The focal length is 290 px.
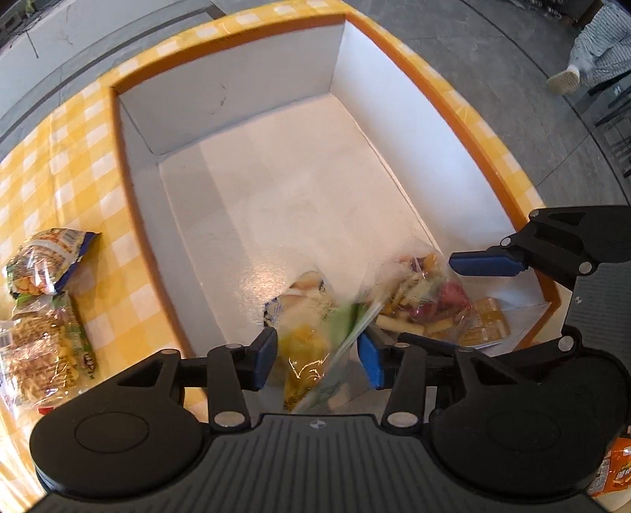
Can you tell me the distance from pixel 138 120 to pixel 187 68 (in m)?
0.06

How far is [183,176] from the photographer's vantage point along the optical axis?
0.771ft

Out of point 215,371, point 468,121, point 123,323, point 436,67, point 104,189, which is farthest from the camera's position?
point 436,67

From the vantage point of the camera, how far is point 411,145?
0.748 ft

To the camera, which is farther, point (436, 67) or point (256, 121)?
point (436, 67)

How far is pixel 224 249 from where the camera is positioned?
0.23m

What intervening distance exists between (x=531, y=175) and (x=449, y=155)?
933 mm

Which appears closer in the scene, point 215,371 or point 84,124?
point 215,371

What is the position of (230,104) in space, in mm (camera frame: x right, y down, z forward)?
(-75, -139, 221)

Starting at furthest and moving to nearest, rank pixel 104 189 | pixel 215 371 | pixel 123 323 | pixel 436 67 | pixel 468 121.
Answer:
pixel 436 67, pixel 468 121, pixel 104 189, pixel 123 323, pixel 215 371

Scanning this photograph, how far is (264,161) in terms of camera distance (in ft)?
0.81

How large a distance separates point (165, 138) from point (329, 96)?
0.553 ft

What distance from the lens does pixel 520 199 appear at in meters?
0.28

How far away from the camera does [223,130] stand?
24.7cm

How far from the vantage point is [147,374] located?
78 mm

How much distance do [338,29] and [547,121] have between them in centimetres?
135.6

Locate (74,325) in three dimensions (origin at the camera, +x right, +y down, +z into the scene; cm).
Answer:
(-21.0, 5.3, 18.6)

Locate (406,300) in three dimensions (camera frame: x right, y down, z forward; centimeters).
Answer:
(6.4, 2.5, 20.4)

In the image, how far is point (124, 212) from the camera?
222 mm

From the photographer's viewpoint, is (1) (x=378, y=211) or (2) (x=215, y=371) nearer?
(2) (x=215, y=371)

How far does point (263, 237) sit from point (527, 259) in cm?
19.6

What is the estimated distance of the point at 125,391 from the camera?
0.201 ft

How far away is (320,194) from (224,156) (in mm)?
94
